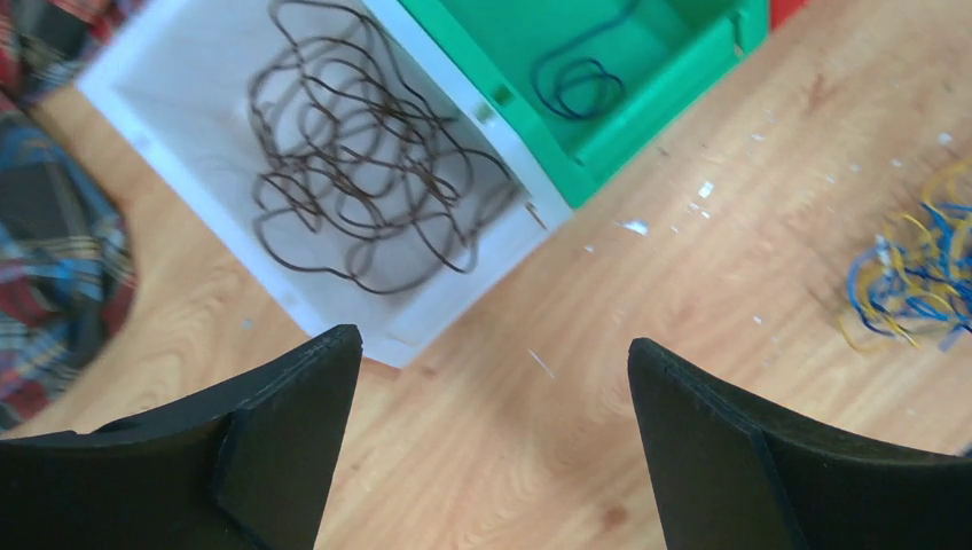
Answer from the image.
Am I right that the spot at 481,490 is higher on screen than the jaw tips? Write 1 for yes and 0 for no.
0
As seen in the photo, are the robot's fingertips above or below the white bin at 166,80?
below
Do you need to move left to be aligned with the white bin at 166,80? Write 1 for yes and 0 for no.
1
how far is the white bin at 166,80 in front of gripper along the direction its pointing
12.2 centimeters
